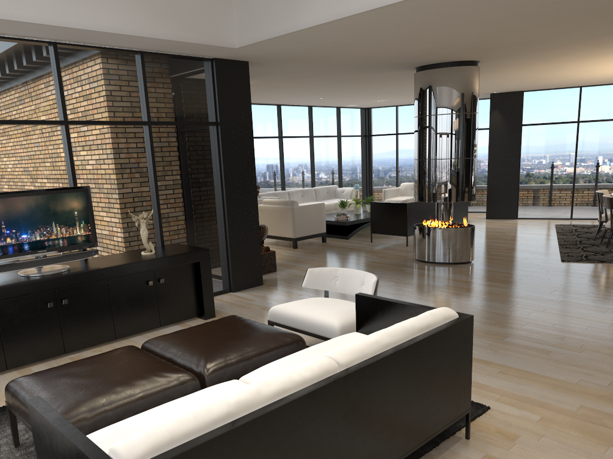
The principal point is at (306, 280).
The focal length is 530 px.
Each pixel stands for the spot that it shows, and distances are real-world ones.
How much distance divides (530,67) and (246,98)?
4.44m

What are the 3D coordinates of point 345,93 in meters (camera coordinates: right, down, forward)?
(0.74, -3.60, 10.18)

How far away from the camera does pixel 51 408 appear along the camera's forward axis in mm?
2002

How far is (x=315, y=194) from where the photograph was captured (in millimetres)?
12523

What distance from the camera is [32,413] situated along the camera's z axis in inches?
81.2

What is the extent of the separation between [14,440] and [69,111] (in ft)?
10.6

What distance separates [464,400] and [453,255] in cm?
486

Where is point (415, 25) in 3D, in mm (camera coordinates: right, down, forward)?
(989, -2323, 4812)

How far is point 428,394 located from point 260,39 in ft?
13.2

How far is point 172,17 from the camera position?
4934mm

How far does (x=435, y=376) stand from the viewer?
8.80 ft

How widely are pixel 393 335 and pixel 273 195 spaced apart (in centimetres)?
945

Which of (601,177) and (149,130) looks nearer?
(149,130)

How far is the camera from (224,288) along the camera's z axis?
6593 mm

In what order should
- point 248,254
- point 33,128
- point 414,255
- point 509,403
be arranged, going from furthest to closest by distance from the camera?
point 414,255, point 248,254, point 33,128, point 509,403

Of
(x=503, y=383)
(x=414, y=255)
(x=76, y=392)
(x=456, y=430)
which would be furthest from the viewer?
(x=414, y=255)

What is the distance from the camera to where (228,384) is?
2709 mm

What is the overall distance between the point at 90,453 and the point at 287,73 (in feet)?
21.8

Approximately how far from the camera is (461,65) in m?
6.95

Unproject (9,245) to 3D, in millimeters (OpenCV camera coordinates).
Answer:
(-2470, -289, 4392)

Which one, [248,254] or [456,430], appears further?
[248,254]

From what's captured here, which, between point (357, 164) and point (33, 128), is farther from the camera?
point (357, 164)

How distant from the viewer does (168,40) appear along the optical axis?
4962 mm
